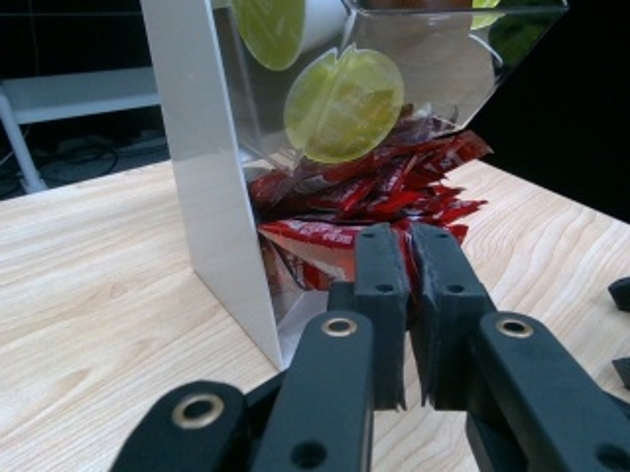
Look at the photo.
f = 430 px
> Any idea how wide the pod lid is (meters)?
My estimate is 0.051 m.
> what is distance of the pod lid to the camera
(Unit: meters)
0.172 m or so.
> What depth would a depth sensor at the camera report for the red sachet (meters)?
I'd say 0.167 m.
